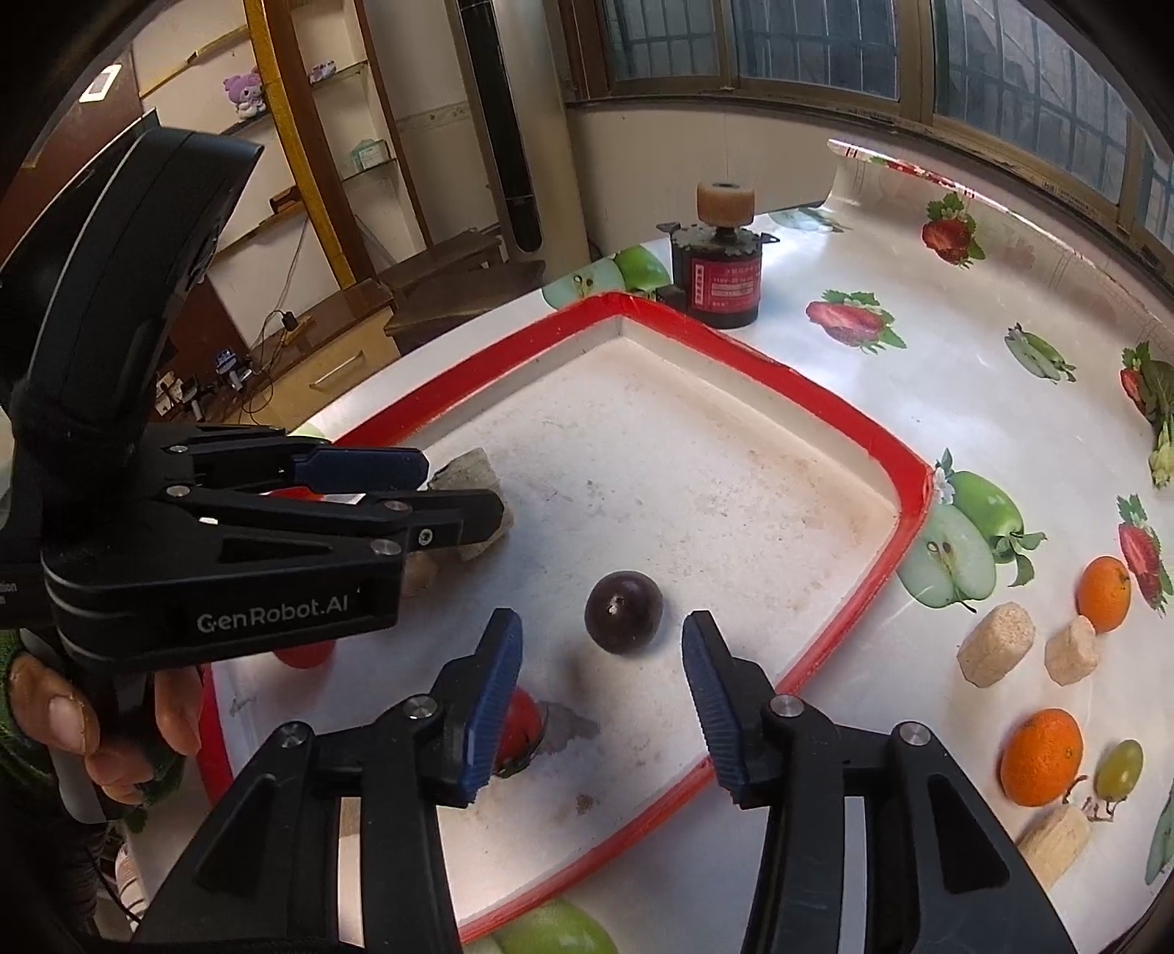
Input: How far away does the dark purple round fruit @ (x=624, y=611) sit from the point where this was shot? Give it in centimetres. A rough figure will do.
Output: 14 centimetres
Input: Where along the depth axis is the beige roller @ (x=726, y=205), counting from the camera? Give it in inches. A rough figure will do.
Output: 8 inches
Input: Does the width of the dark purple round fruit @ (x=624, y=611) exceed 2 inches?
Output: no
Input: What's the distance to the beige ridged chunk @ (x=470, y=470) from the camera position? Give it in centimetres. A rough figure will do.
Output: 16 centimetres
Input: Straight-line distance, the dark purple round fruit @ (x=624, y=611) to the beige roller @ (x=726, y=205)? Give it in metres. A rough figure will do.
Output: 0.22 metres
